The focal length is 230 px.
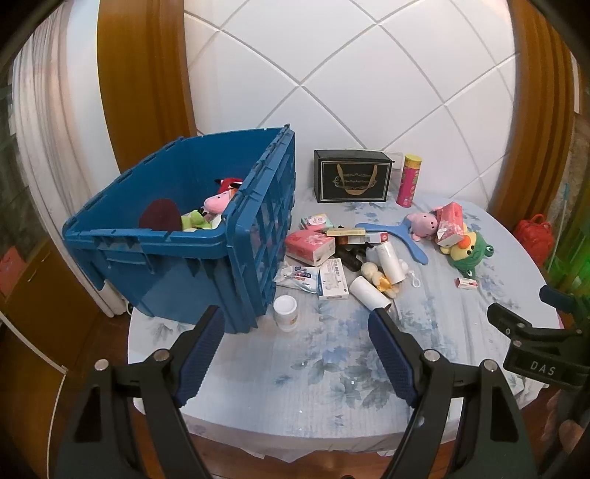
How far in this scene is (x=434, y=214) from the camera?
63.6 cm

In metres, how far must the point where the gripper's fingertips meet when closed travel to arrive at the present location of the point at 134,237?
0.25

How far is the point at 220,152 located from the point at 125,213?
0.40 meters

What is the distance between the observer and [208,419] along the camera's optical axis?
1.017 feet

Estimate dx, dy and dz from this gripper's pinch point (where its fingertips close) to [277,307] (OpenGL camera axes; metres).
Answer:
(-0.031, -0.075, -0.290)

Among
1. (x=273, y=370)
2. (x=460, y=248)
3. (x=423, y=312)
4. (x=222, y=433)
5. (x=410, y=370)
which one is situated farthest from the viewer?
(x=460, y=248)

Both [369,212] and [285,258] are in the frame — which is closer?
[285,258]

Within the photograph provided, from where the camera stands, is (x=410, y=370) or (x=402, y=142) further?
(x=402, y=142)

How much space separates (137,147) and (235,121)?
1.441ft

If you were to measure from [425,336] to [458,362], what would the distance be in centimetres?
10.8

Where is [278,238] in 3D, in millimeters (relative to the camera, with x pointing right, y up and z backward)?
(-31, 21, -432)

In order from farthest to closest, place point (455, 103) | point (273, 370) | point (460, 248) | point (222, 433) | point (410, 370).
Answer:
point (455, 103)
point (460, 248)
point (273, 370)
point (222, 433)
point (410, 370)

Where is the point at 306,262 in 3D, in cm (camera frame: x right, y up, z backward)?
(3.0, -3.3, -56.8)

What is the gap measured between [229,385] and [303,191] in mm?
771

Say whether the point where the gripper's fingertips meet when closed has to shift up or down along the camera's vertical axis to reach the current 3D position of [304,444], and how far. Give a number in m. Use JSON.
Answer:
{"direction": "down", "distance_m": 0.300}

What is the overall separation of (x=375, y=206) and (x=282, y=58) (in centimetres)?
68.0

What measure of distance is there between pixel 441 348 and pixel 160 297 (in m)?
0.60

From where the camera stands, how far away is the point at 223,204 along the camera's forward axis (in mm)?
642

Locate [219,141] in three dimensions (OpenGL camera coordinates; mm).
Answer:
(-257, 371, -686)

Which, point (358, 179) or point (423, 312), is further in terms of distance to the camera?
point (358, 179)

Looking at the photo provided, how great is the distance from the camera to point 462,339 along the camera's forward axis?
0.39 m

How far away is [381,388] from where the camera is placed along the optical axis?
34.9 cm

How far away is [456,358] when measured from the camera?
0.36 meters

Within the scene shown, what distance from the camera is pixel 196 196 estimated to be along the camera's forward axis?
2.564ft

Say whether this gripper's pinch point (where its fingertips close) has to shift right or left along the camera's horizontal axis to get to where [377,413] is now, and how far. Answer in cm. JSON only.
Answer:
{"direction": "right", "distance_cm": 15.1}

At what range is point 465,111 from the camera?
629 millimetres

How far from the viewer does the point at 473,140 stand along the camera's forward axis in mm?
707
